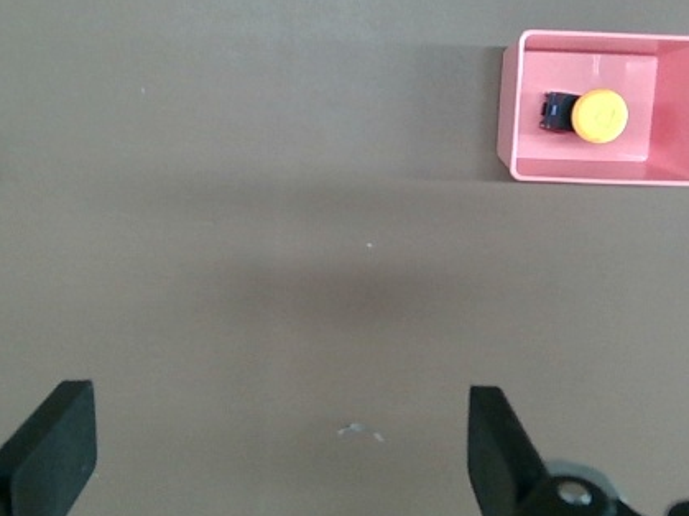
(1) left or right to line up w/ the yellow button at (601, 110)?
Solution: Right.
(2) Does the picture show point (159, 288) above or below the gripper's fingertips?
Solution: In the picture, point (159, 288) is above the gripper's fingertips.
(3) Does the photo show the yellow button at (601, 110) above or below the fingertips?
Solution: In the photo, the yellow button at (601, 110) is above the fingertips.
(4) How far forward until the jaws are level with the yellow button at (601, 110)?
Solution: Roughly 29.2 centimetres ahead of the tips.
